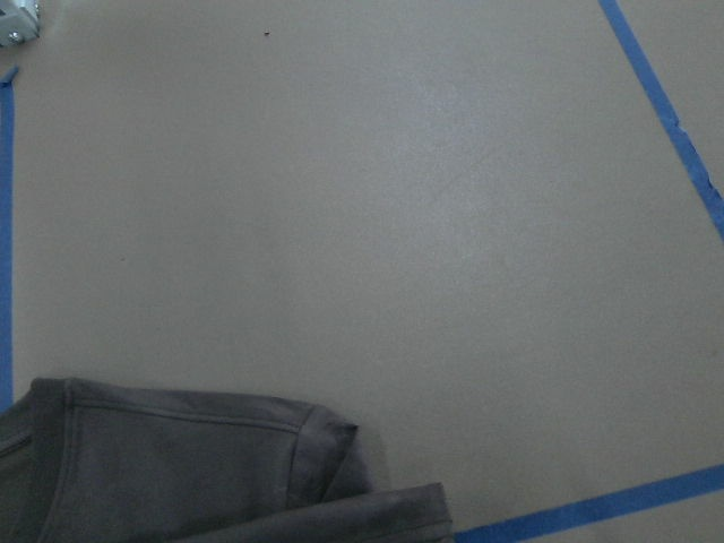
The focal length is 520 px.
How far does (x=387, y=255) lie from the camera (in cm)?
29.1

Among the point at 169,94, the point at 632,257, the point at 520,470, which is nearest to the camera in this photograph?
the point at 520,470

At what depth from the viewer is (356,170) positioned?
1.020 ft

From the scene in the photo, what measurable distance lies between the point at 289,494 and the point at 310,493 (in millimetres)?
11

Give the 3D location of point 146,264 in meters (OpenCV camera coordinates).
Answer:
(-0.127, -0.003, 0.307)

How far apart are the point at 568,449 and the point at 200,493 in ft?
0.590

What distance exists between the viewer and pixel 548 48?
32.4 centimetres

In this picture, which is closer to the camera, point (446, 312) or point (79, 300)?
point (446, 312)

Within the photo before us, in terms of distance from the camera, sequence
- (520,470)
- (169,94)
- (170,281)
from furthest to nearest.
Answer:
(169,94)
(170,281)
(520,470)

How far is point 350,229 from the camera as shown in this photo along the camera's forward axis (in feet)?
0.980

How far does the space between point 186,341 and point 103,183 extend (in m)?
0.121

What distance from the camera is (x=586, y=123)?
304 mm

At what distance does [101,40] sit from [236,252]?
20.2cm

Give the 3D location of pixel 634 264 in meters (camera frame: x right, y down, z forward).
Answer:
(0.141, -0.003, 0.273)

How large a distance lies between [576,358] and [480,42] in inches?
8.03

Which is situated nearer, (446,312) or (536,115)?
(446,312)

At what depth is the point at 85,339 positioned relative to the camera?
0.295m

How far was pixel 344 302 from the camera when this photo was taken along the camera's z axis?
0.284 meters

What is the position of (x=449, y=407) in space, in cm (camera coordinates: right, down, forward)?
(4.3, 6.9, 26.0)

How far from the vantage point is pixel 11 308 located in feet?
1.008

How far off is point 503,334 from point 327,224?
11.5 centimetres

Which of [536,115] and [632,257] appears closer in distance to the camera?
[632,257]

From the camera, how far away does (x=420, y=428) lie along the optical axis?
0.848 ft
